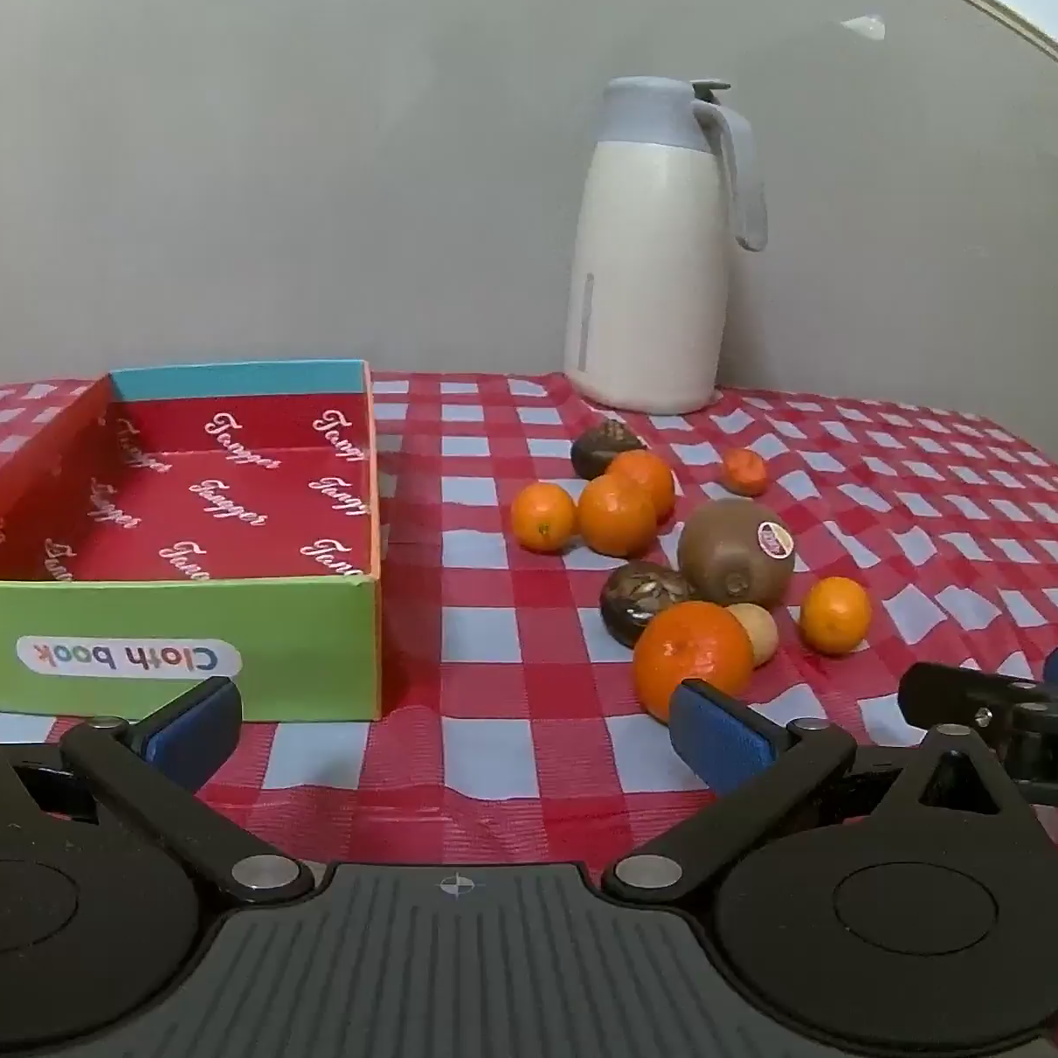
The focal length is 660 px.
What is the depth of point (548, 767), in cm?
18.8
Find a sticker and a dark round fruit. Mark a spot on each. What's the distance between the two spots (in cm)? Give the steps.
Sticker: at (43, 653), depth ≈ 17.1 cm
Dark round fruit: at (639, 591), depth ≈ 23.3 cm
Difference across the image ≈ 19.6 cm
Depth difference = 23.3 - 17.1 = 6.2 cm
Total distance = √(difference across the image² + depth difference²) = √(19.6² + 6.2²) = 20.6 cm
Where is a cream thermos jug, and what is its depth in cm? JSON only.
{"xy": [649, 283], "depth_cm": 42.5}
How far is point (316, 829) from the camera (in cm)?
16.3
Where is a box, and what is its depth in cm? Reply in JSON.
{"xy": [188, 527], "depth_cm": 29.9}
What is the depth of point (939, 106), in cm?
43.7
